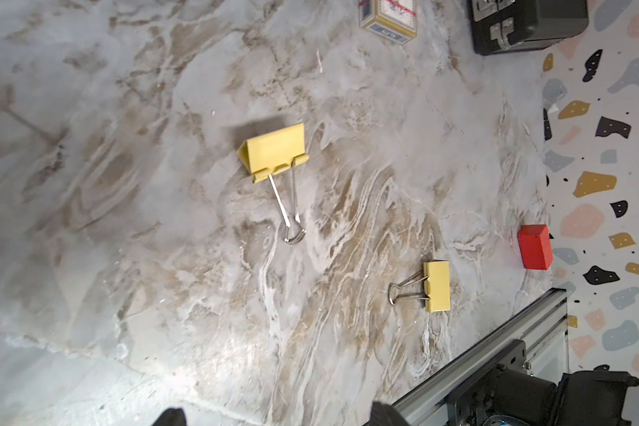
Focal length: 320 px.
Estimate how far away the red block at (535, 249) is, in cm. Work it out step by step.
True span ≈ 6.4 cm
Edge pixels: (531, 225), (539, 269)
Span in pixels = √((539 - 531)² + (269 - 225)²) = 45 px
Depth = focal length × true span / span in pixels = 320 × 6.4 / 45 = 45.5 cm
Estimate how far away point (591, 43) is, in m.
0.52
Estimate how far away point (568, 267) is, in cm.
59.9
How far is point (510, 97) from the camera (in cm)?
46.4
